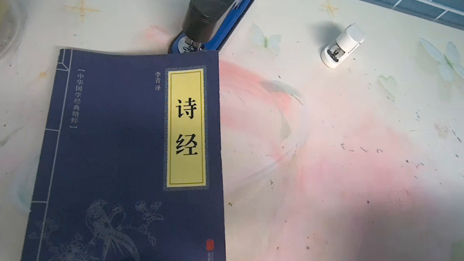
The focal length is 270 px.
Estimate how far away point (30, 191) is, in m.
0.185
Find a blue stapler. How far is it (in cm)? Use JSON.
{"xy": [220, 3], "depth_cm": 23.1}
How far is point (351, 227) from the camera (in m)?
0.266
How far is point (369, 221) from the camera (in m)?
0.277
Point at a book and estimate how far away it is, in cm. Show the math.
Position in the image: (124, 233)
Edge pixels: (34, 189), (222, 189)
Size in pixels = 222 - 34 = 188 px
True size ≈ 12.6 cm
Depth = focal length × true size / size in pixels = 270 × 12.6 / 188 = 18.1 cm
